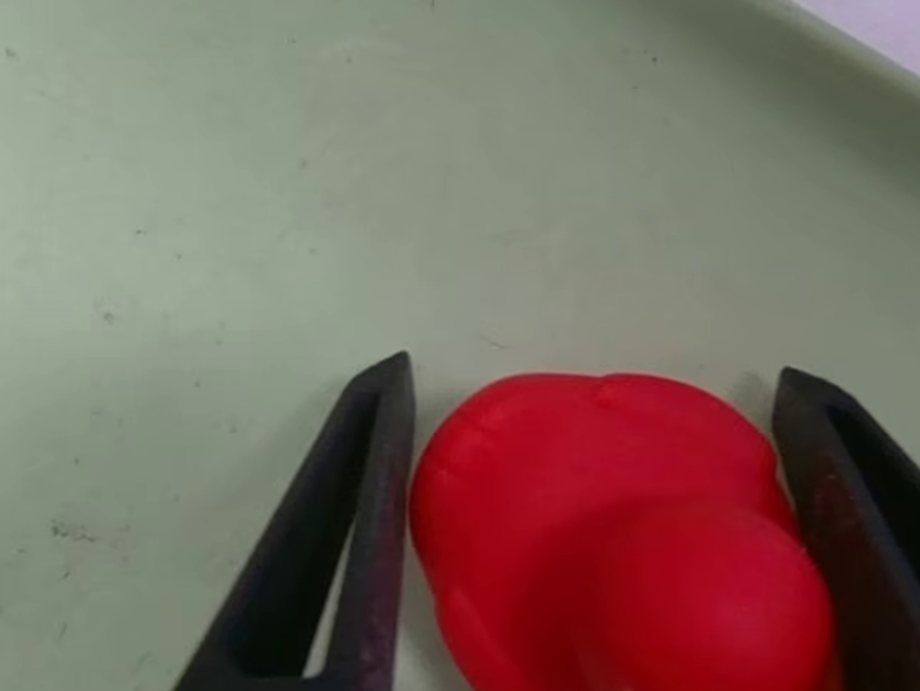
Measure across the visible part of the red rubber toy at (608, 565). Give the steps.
Real size ≈ 5.0 cm
Edge pixels: (422, 565), (814, 565)
Apparent size = 814 − 422 = 392 px
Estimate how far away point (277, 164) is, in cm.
13.1
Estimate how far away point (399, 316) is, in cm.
13.0
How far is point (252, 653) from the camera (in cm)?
9.1
